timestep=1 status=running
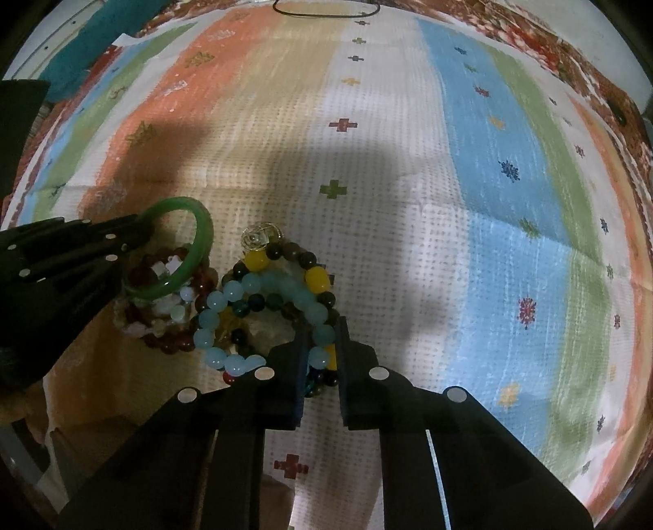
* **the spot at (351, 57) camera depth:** 18.8cm.
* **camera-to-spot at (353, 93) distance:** 17.1cm.
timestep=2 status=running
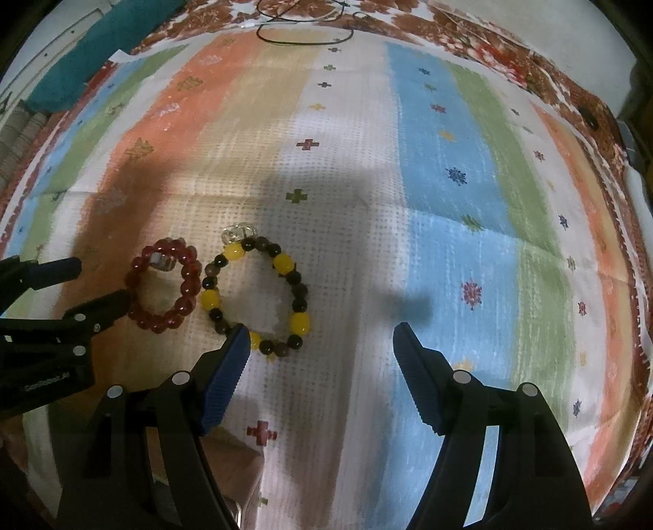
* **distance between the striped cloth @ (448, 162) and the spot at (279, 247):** 17.9cm.
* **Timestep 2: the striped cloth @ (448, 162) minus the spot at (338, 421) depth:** 7.3cm.
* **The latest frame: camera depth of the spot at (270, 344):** 14.9cm.
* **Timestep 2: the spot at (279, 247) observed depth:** 16.8cm.
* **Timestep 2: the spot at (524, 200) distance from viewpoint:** 20.7cm.
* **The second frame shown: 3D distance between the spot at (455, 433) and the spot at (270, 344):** 12.1cm.
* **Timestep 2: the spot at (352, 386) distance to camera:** 14.4cm.
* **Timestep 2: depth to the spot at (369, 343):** 15.3cm.
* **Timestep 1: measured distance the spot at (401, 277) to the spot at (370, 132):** 10.5cm.
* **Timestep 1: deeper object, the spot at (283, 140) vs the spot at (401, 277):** The spot at (283, 140).
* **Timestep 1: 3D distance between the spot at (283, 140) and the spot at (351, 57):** 13.9cm.
